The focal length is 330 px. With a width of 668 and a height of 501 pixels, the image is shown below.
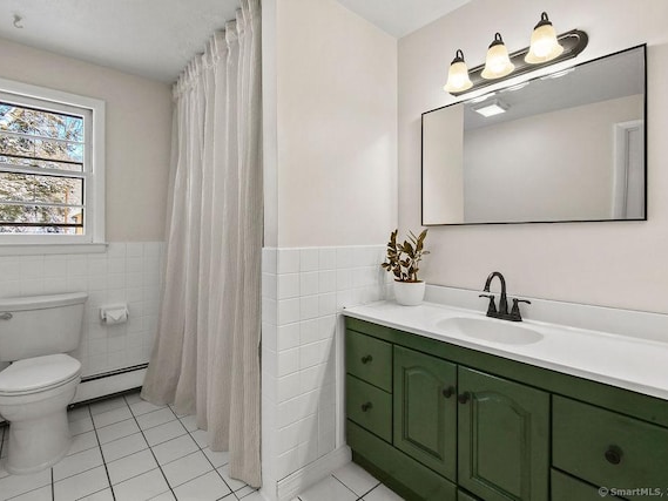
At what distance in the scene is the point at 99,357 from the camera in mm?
2542

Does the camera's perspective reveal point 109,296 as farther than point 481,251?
Yes

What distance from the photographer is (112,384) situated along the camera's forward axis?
259cm

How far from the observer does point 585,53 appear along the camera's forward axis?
140 centimetres

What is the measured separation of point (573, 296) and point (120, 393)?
10.2ft

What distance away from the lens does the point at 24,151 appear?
2.35 m

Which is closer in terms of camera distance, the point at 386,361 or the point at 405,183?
the point at 386,361

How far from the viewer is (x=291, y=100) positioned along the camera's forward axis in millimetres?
1598

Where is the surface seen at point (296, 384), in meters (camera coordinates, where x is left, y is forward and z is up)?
(0.18, 1.61, -0.65)

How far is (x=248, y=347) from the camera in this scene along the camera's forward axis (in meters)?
1.69

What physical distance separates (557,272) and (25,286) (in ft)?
10.4

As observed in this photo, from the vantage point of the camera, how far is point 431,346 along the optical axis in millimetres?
1371

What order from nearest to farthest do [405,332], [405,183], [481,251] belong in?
[405,332], [481,251], [405,183]

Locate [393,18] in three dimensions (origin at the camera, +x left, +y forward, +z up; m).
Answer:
(-0.36, 1.93, 1.37)

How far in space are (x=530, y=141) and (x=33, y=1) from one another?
2.70m

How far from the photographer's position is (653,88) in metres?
1.24

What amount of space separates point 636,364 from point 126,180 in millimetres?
3203

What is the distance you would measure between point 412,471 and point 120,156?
2892 mm

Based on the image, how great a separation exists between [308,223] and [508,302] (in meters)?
1.09

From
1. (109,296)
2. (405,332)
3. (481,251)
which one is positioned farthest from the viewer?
(109,296)

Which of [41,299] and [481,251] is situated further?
[41,299]

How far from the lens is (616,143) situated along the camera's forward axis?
131 cm

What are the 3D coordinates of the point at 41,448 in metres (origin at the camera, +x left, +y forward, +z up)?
(1.58, 1.85, -1.07)
